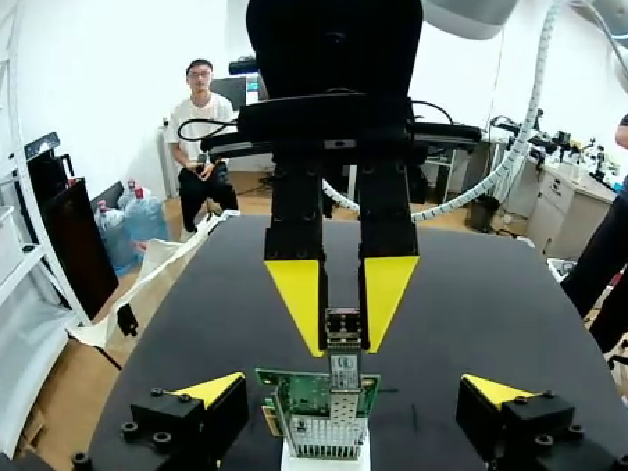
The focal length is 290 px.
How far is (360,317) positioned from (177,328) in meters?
0.33

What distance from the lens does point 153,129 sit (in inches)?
88.02

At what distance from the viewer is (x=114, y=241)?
1.58m

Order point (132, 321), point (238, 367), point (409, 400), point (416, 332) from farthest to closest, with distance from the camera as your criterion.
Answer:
1. point (132, 321)
2. point (416, 332)
3. point (238, 367)
4. point (409, 400)

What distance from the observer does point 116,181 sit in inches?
75.83

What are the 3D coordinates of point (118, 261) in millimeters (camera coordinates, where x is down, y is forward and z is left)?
(128, 1646, 1320)

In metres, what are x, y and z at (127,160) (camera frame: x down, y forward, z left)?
(-0.659, 2.009, 1.551)

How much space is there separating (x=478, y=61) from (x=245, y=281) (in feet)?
9.38

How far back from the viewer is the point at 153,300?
62.9cm

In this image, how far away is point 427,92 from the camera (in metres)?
2.33

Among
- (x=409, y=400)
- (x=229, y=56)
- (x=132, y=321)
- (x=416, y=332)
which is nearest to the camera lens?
(x=409, y=400)

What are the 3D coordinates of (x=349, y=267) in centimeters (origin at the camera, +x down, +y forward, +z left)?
(5.1, 46.1, -5.6)

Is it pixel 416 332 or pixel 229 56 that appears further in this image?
pixel 229 56

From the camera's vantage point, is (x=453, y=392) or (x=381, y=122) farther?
(x=453, y=392)

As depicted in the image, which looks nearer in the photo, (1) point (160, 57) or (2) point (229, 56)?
(1) point (160, 57)

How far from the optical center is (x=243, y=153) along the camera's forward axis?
5.72 inches

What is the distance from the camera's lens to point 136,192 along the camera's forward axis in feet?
5.42

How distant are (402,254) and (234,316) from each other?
31.6 cm

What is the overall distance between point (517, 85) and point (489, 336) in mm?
2904

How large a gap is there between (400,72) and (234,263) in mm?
415

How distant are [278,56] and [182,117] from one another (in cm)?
158.9

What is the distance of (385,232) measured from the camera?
4.41 inches

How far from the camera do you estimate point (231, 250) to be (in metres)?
0.51
